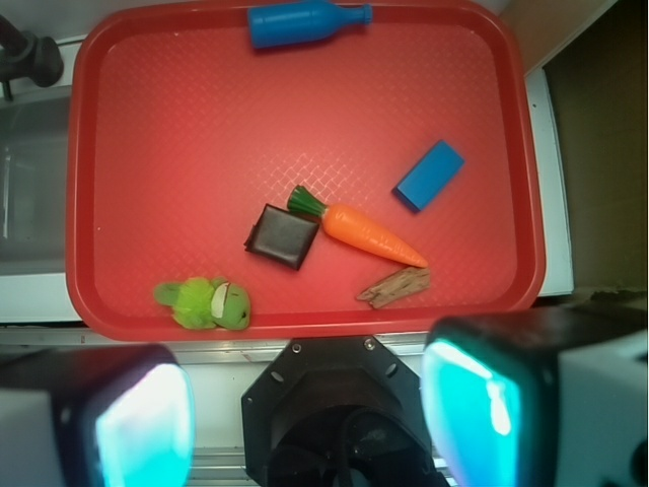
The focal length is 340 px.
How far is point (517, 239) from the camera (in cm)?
29.1
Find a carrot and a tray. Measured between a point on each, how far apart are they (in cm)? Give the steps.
Carrot: pixel (370, 233), depth ≈ 27.1 cm
Tray: pixel (204, 123), depth ≈ 29.2 cm
Difference across the image ≈ 17.3 cm
Depth difference = 29.2 - 27.1 = 2.1 cm
Distance = sqrt(difference across the image^2 + depth difference^2) = sqrt(17.3^2 + 2.1^2) = 17.4 cm
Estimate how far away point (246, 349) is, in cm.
28.3
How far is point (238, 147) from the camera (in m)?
0.292
